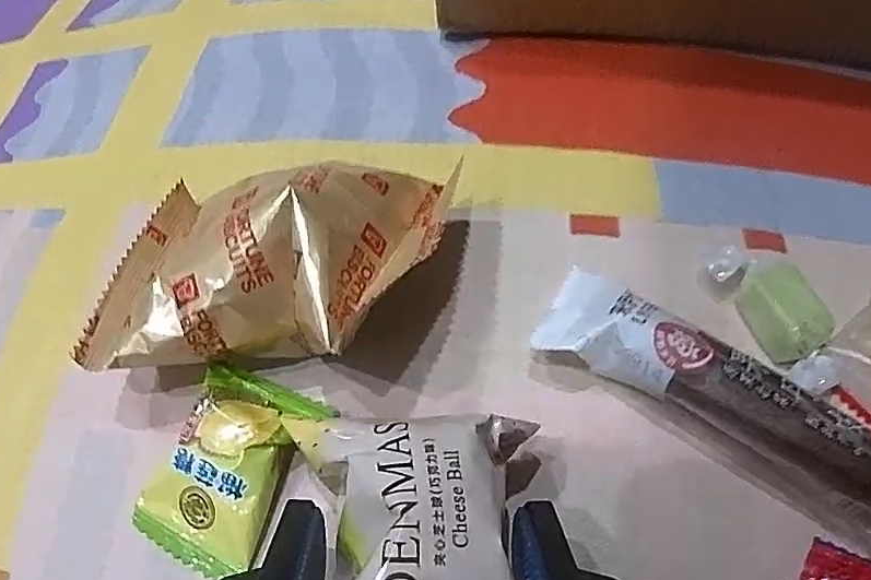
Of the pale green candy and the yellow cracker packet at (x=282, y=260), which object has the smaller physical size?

pale green candy

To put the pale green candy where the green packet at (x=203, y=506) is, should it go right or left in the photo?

left

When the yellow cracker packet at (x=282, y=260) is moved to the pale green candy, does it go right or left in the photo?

right

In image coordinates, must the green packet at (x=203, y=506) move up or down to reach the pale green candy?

up

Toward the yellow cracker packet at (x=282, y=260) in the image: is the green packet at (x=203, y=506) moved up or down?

up

